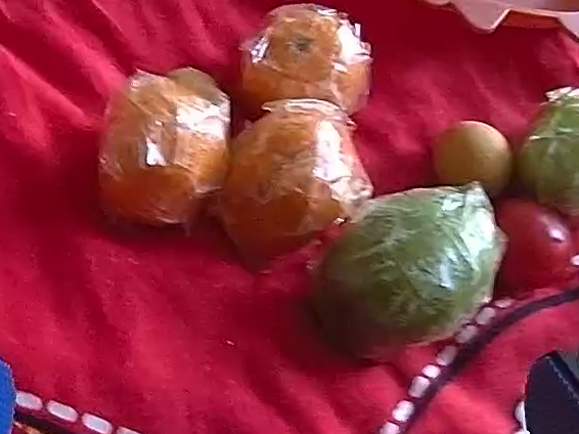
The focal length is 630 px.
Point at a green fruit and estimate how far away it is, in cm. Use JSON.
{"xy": [409, 269], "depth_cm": 14.8}
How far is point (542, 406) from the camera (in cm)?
10.0
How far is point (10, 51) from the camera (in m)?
0.205
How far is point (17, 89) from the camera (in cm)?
18.9
